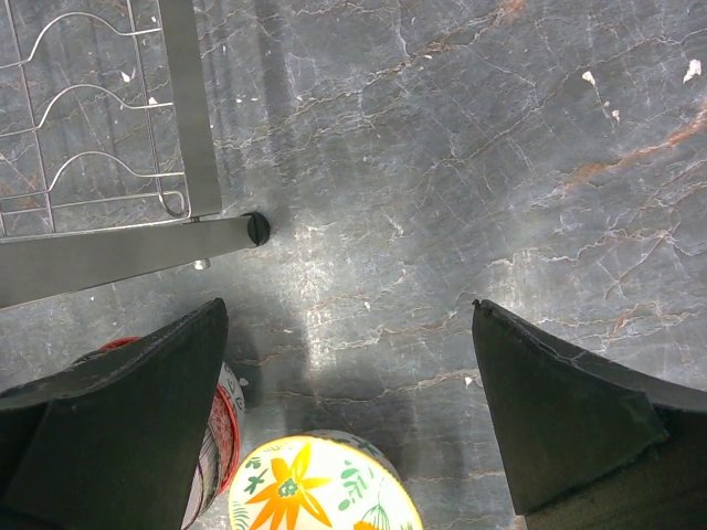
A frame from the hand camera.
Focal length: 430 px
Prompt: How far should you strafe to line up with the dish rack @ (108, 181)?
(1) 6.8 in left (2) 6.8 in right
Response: (1) 6.8 in left

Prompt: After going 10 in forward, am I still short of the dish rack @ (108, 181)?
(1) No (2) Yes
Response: (1) No

